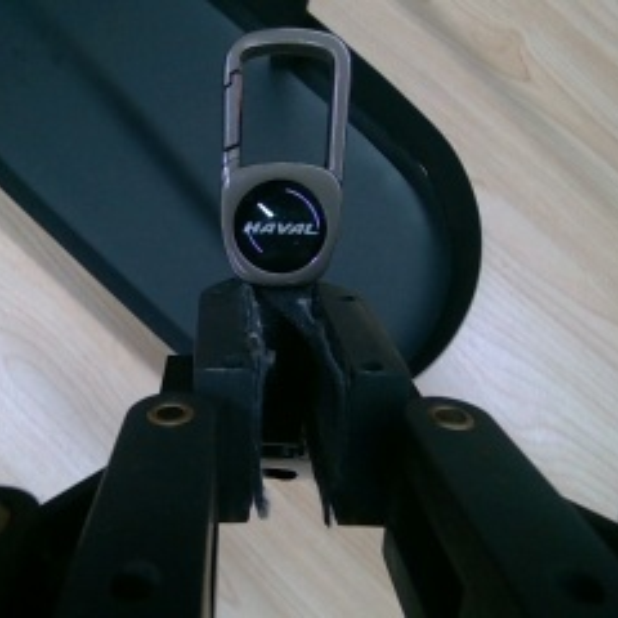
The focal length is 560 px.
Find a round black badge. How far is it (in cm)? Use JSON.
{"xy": [279, 212], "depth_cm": 9.7}
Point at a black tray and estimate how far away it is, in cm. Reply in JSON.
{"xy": [65, 83], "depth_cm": 27.6}
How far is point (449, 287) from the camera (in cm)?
26.8
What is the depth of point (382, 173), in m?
0.277
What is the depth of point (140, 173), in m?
0.272
